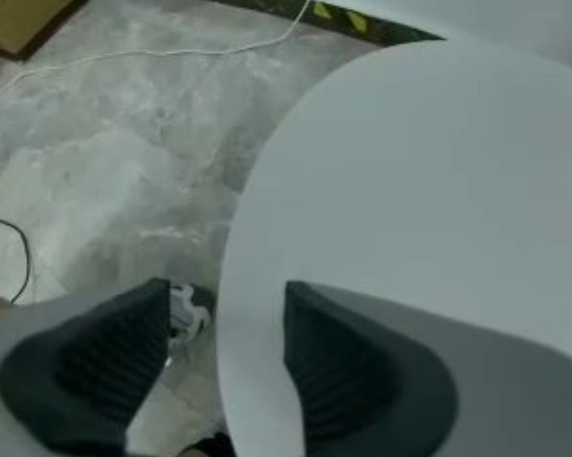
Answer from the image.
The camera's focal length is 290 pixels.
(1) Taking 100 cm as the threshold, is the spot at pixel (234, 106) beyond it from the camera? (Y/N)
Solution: N
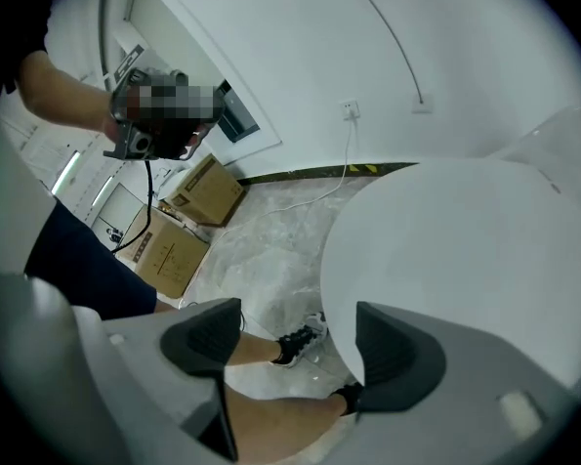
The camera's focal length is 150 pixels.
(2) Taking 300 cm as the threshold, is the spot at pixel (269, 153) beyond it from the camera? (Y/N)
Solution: N
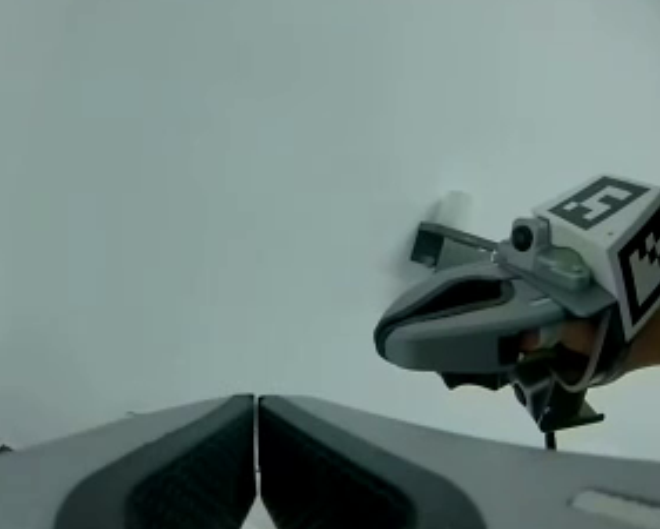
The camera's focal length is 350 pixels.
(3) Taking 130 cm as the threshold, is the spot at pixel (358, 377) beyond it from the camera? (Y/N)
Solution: N
